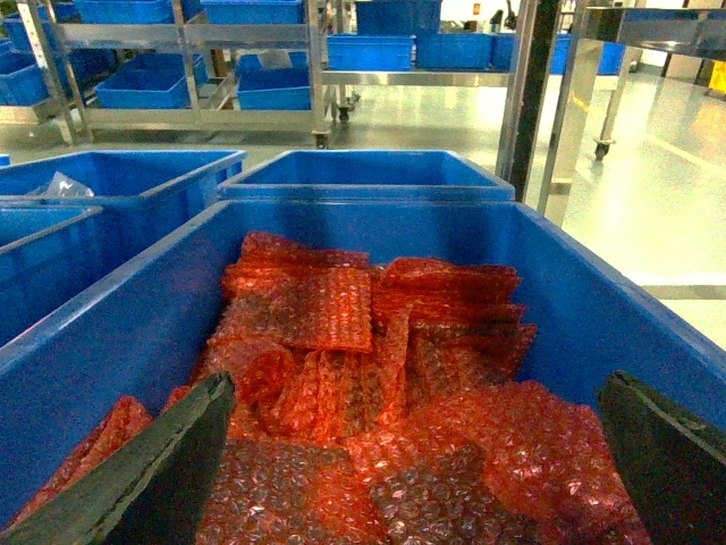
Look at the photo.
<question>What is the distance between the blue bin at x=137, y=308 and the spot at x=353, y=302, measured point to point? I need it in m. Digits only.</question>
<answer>0.18</answer>
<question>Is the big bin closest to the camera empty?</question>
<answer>No, it's not.</answer>
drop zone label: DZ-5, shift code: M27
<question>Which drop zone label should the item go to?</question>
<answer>It should go to drop zone DZ-5.</answer>
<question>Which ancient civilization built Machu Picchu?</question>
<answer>The Inca built Machu Picchu in the 15th century.</answer>
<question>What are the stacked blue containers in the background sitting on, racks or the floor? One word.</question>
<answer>Racks</answer>
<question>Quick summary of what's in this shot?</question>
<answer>A blue bin full of red bubble-wrap pouches sits in front of the gripper, with more blue bins and metal racks behind it.</answer>
